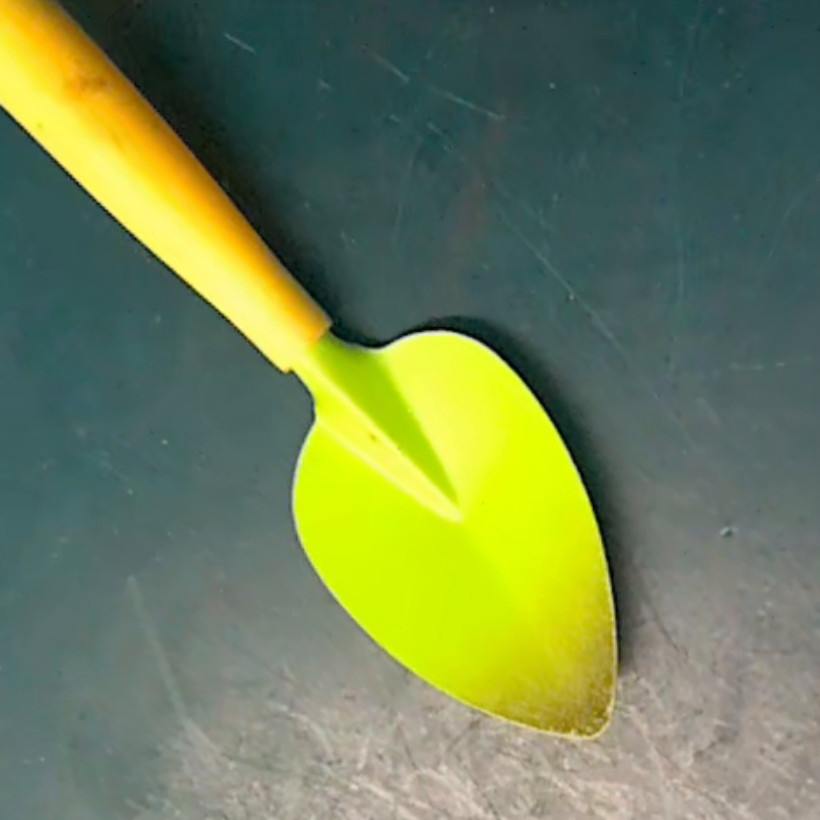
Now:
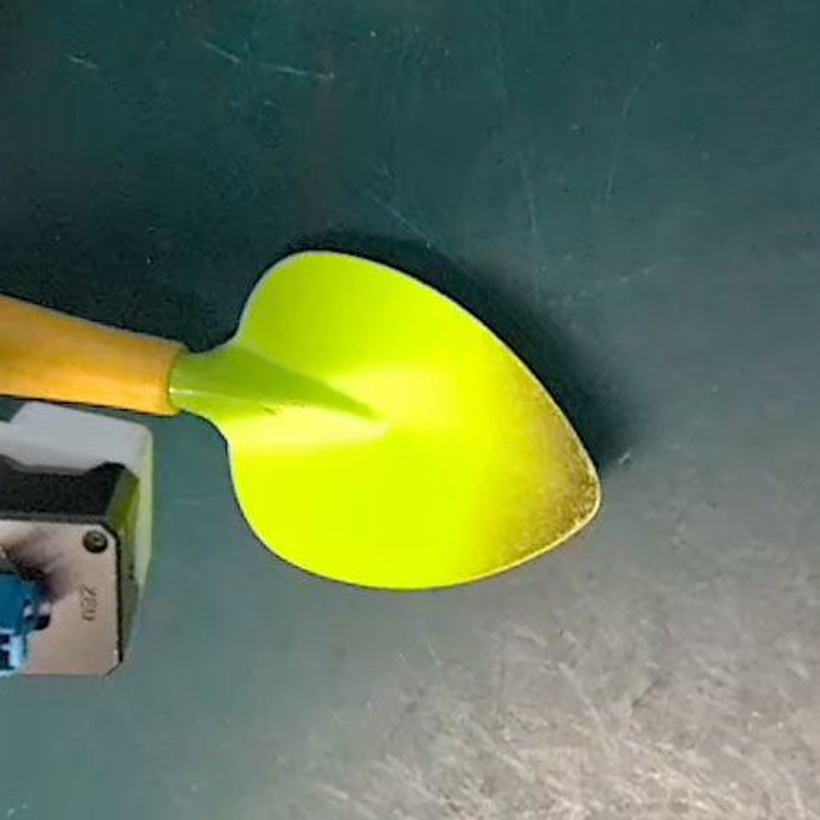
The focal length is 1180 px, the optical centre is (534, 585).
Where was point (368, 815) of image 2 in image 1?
[411, 819]
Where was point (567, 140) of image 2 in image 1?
[727, 227]
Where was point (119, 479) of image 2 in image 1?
moved
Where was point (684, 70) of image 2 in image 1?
out of view
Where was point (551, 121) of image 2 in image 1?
[715, 206]
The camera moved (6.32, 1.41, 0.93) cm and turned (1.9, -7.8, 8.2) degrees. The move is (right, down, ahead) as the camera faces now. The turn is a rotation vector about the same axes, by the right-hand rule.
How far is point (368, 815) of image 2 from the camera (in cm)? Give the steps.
Same point in image 1: (411, 819)
Lens distortion: small, but non-square pixels can throw off triangulation
Estimated depth ≈ 30.8 cm
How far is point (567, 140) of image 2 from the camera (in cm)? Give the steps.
Same point in image 1: (727, 227)
Lens distortion: small, but non-square pixels can throw off triangulation
Estimated depth ≈ 25.7 cm
